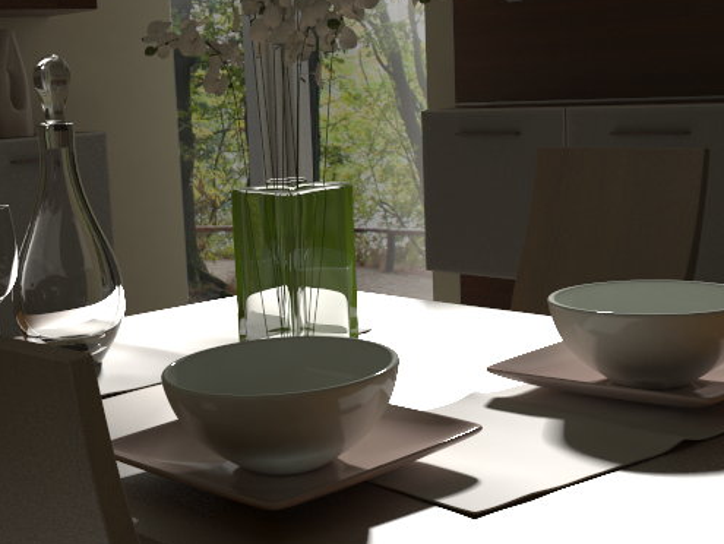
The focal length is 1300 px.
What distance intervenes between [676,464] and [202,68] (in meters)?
4.54

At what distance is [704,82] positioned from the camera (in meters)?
4.20

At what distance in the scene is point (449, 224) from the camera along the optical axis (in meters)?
4.58

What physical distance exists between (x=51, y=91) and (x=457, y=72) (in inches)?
131

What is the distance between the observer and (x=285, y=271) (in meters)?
1.56

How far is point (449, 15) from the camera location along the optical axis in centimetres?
496

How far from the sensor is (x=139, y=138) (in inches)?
206

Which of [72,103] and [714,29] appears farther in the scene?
[72,103]

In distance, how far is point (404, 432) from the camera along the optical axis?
132 centimetres

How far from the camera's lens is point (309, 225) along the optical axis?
5.14 ft

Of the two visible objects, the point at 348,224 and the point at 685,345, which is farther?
the point at 348,224

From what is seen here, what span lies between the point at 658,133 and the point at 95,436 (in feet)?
11.0

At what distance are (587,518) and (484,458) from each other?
0.61ft

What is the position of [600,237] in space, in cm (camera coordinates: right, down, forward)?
(43, -6, 242)

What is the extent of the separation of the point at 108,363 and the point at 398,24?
3730mm

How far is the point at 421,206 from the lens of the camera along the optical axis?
535cm

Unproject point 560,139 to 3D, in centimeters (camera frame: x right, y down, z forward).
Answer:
(62, -42, 420)

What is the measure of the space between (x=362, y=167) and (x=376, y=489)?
4399 millimetres

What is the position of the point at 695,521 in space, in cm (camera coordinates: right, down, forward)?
(28, 21, 111)

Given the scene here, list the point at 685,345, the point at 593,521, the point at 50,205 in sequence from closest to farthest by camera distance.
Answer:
the point at 593,521 → the point at 685,345 → the point at 50,205

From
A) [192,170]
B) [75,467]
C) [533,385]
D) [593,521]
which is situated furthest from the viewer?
[192,170]

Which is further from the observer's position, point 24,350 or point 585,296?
point 585,296

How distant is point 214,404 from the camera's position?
1.17m
